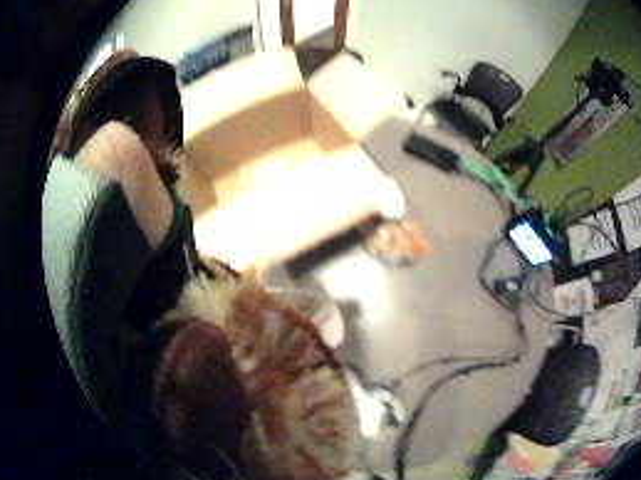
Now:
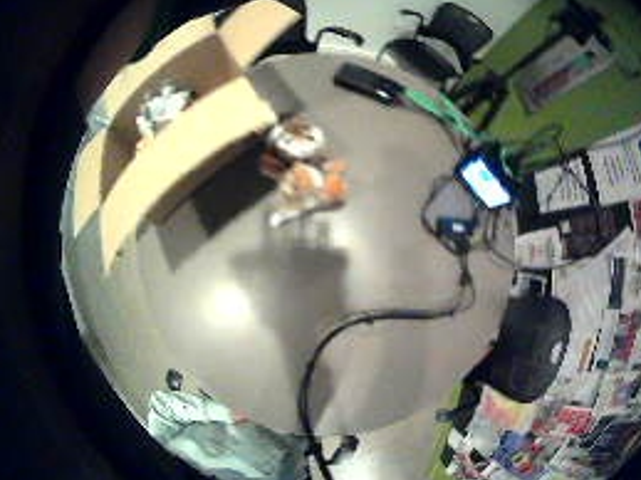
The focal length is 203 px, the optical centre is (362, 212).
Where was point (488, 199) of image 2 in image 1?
[533, 257]
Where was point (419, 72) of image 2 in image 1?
[458, 132]
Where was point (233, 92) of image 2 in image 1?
[347, 158]
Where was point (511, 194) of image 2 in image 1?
[553, 252]
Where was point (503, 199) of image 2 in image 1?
[546, 257]
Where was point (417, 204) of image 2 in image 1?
[476, 265]
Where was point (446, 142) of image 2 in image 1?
[496, 206]
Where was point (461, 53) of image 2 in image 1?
[495, 111]
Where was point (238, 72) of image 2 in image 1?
[343, 137]
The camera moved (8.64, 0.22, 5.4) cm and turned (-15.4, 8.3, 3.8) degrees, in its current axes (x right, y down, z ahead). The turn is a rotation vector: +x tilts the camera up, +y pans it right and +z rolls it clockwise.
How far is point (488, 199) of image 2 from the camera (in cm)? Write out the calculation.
Match in image 1: (533, 257)
Lens distortion: too large to triangulate
Estimated depth ≈ 37.3 cm
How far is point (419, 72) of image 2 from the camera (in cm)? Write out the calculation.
Match in image 1: (458, 132)
Lens distortion: too large to triangulate
Estimated depth ≈ 113.1 cm
